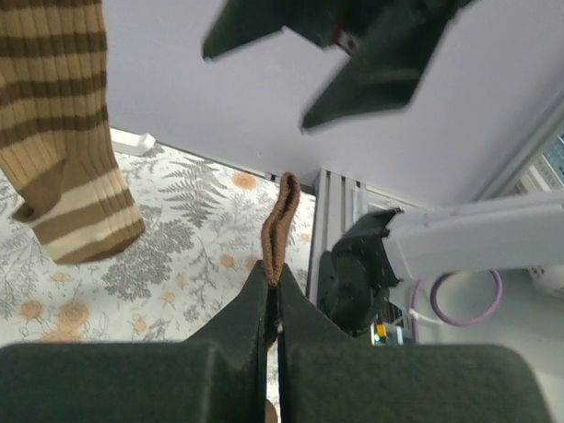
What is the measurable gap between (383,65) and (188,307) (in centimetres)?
33.7

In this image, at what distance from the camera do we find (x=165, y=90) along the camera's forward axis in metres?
0.667

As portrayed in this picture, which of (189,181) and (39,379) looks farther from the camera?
(189,181)

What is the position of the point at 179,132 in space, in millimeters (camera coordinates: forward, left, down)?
(713, 184, -142)

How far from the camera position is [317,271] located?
1.796 ft

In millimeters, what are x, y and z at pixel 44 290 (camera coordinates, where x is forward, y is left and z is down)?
(408, 248, 83)

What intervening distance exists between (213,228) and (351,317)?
0.729 ft

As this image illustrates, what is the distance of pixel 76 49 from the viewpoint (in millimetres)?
215

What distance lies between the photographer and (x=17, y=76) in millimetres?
208

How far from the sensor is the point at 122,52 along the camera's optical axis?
63.4 cm

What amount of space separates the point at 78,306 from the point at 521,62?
66.6cm

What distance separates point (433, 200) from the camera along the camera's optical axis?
29.72 inches

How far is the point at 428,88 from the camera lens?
621 millimetres

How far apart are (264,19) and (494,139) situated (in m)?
0.542

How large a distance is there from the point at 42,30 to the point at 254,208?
421 millimetres

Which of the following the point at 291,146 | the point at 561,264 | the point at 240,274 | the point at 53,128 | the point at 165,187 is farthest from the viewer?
the point at 291,146

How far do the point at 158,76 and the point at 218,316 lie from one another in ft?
2.102

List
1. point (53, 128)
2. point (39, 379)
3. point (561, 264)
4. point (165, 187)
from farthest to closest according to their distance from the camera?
1. point (165, 187)
2. point (561, 264)
3. point (53, 128)
4. point (39, 379)

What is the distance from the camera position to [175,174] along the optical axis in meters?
0.604

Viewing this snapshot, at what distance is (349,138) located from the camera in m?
0.695

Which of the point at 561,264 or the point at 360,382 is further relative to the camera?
the point at 561,264

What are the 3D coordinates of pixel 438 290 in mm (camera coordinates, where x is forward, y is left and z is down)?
(588, -233, 118)

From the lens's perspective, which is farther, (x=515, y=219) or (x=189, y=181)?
(x=189, y=181)
